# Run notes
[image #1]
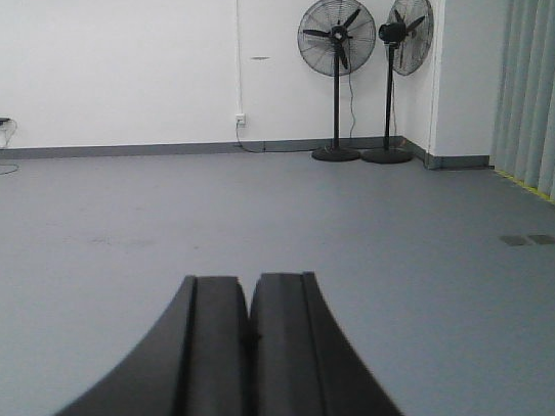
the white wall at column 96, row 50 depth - 13.1 ft.
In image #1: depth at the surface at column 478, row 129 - 11.5 ft.
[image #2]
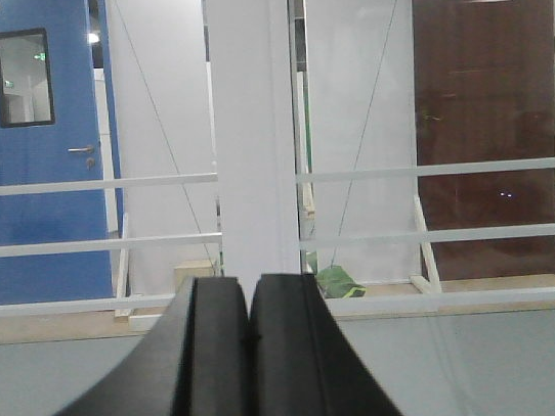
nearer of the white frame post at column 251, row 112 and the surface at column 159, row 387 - The surface at column 159, row 387.
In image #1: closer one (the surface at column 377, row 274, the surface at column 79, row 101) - The surface at column 377, row 274.
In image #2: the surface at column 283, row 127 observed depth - 1.7 ft.
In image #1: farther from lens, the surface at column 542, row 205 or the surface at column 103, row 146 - The surface at column 103, row 146.
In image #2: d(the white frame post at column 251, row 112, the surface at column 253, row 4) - 0.3 ft.
